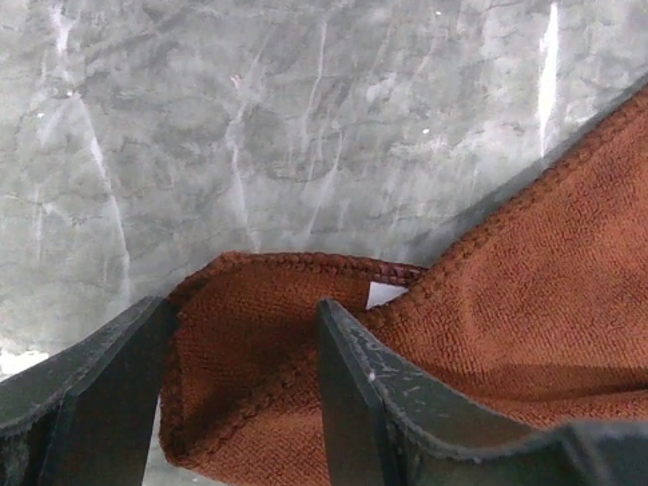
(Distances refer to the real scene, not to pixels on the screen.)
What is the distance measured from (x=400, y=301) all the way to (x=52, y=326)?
0.094m

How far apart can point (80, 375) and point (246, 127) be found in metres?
0.079

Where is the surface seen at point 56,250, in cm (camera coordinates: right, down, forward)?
(-6.7, 0.2, 13.8)

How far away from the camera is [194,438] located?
0.158m

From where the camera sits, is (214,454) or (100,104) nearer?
(100,104)

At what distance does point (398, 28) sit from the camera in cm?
15.2

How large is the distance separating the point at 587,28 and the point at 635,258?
70mm

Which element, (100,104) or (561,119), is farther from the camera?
(561,119)

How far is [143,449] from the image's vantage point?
12.3 centimetres

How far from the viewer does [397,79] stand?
6.11 inches

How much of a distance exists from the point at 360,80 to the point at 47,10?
7.8cm

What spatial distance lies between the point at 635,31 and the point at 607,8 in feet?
0.038

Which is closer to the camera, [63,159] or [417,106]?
[63,159]

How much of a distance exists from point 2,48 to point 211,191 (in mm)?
59

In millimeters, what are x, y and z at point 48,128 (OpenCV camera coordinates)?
(-66, -27, 131)

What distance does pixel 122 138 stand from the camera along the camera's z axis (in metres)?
0.137

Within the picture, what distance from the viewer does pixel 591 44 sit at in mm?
170

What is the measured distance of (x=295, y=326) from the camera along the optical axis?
161 millimetres

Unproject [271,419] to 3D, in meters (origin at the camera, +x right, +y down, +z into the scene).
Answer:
(-0.015, 0.050, 0.161)

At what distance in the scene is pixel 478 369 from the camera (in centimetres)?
18.0

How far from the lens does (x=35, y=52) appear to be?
12.7 cm
